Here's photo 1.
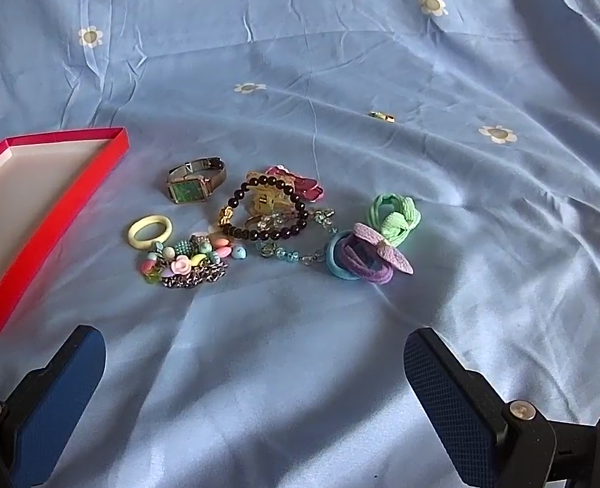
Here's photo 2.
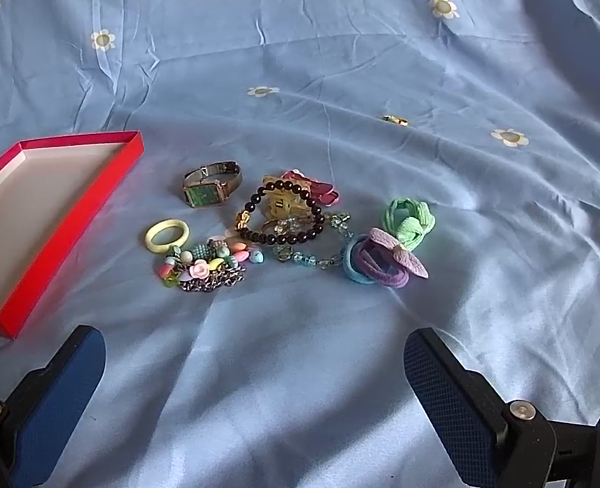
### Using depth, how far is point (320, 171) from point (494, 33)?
The distance from point (320, 171) to point (494, 33) is 17.0 in.

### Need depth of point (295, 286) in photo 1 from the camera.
The depth at point (295, 286) in photo 1 is 9.3 in.

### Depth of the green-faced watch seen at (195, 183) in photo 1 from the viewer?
The green-faced watch seen at (195, 183) in photo 1 lies at roughly 12.7 in from the camera.

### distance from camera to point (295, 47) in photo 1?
The distance between the lens and point (295, 47) in photo 1 is 21.3 in.

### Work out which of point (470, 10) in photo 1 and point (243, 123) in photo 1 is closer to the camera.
Of point (470, 10) in photo 1 and point (243, 123) in photo 1, nearest the camera position is point (243, 123) in photo 1.

